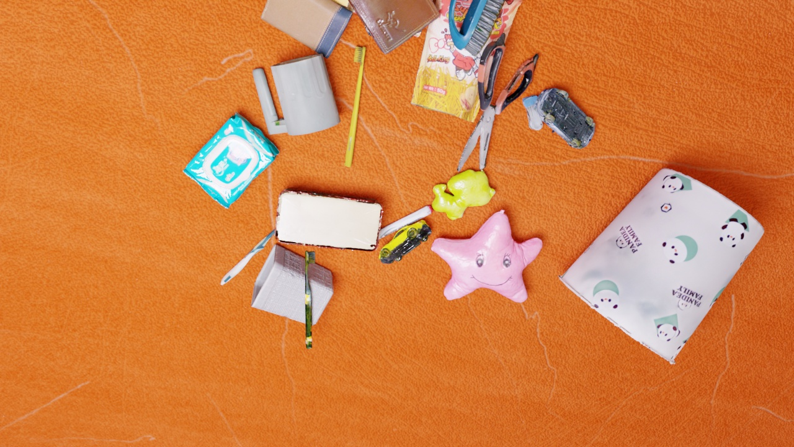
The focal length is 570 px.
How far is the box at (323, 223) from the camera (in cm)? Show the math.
Edge pixels: (276, 212), (381, 225)
Real size across the line of sight ≈ 17.0 cm
Size in the image = √((381 - 276)² + (225 - 212)²) = 106 px
Distance from the camera = focal length × real size / size in the image = 570 × 17.0 / 106 = 91.4 cm
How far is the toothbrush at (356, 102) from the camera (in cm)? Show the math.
Edge pixels: (360, 46), (349, 166)
Real size across the line of sight ≈ 19.1 cm
Size in the image = √((360 - 349)² + (166 - 46)²) = 121 px
Distance from the camera = focal length × real size / size in the image = 570 × 19.1 / 121 = 90.0 cm
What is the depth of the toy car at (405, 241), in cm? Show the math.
Edge pixels: (379, 259), (427, 224)
Real size across the line of sight ≈ 10.2 cm
Size in the image = √((427 - 379)² + (259 - 224)²) = 59 px
Distance from the camera = focal length × real size / size in the image = 570 × 10.2 / 59 = 98.5 cm
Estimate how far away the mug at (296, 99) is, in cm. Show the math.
Edge pixels: (287, 61), (305, 134)
Real size across the line of sight ≈ 11.4 cm
Size in the image = √((305 - 287)² + (134 - 61)²) = 75 px
Distance from the camera = focal length × real size / size in the image = 570 × 11.4 / 75 = 86.6 cm
